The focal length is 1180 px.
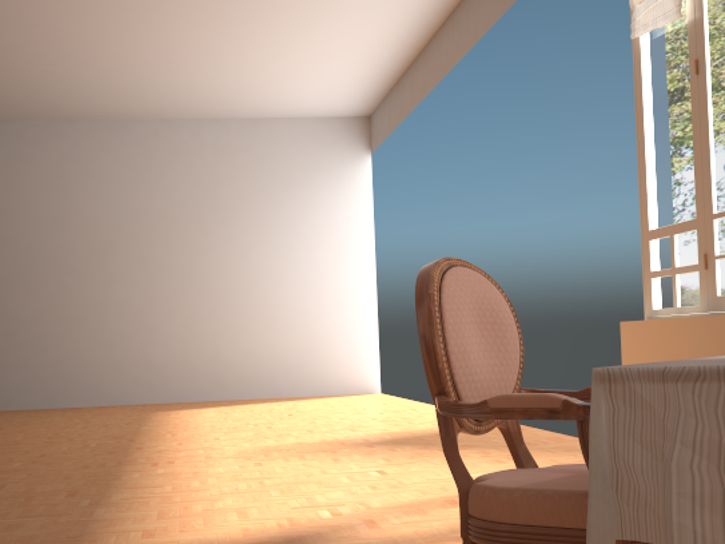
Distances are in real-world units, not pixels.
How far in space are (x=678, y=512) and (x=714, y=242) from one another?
166 inches

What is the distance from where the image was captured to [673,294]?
649 cm

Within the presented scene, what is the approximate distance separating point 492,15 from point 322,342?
7.43 m

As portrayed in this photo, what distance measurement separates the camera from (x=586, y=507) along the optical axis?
229 centimetres

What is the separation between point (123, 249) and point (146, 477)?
10022 millimetres

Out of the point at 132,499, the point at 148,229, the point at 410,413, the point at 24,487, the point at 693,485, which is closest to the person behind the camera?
the point at 693,485

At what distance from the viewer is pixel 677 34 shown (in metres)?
6.39

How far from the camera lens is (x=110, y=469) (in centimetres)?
744

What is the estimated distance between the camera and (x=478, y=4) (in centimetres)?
1088

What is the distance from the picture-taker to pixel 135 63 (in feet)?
44.3

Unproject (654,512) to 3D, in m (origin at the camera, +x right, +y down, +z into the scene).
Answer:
(0.51, 0.42, 2.04)

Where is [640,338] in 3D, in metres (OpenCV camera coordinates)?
(1.54, 0.37, 6.58)

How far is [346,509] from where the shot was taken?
5230 millimetres

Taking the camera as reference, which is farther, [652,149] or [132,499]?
[652,149]

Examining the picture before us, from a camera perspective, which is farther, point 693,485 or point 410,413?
point 410,413

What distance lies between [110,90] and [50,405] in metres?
4.52

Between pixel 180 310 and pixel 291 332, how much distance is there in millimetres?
1593

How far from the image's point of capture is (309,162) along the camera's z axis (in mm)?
17036

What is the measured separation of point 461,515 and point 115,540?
8.01ft

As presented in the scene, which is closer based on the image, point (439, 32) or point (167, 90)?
point (439, 32)

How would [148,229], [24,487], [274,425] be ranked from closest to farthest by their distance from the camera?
[24,487]
[274,425]
[148,229]

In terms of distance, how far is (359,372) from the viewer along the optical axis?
1695 centimetres

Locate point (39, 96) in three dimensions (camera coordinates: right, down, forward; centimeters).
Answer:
(-408, -221, 1501)
